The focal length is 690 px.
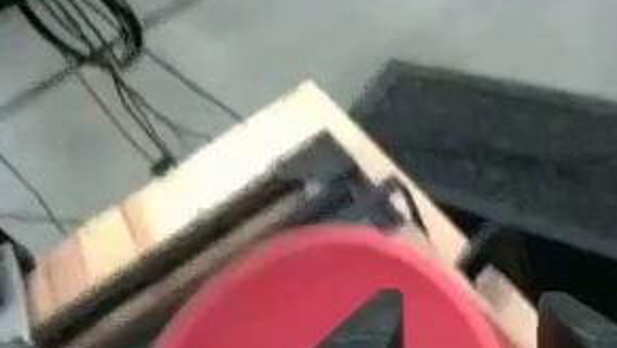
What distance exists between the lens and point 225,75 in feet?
7.705

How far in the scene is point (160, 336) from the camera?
23.07 inches

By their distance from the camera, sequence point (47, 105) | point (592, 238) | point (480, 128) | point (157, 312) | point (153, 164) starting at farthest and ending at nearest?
point (47, 105) > point (153, 164) > point (480, 128) > point (592, 238) > point (157, 312)

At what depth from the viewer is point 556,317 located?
0.089m

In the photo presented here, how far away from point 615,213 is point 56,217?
1.728 metres

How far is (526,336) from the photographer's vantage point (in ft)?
1.343

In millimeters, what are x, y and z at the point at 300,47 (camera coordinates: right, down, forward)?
(-18, -411, 2301)

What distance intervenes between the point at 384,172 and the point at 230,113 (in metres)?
1.663

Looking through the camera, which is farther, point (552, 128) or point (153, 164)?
point (153, 164)

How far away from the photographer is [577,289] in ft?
2.710

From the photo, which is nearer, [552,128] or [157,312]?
[157,312]

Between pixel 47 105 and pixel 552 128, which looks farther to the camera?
pixel 47 105

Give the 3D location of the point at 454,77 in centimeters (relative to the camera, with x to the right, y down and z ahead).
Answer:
(22.8, -14.9, 104.9)

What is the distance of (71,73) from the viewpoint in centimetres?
267.3

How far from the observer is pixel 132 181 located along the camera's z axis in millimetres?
2106

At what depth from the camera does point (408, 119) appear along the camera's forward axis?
3.351ft

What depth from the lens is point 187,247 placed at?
610 mm

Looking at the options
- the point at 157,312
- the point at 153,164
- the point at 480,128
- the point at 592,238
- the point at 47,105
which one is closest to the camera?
the point at 157,312

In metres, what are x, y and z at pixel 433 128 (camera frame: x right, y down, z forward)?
(0.183, -0.066, 0.987)

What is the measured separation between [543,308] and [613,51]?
1860mm

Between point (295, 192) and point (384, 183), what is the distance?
0.271ft

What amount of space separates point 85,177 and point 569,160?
1683 mm

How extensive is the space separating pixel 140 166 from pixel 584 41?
133.2 centimetres
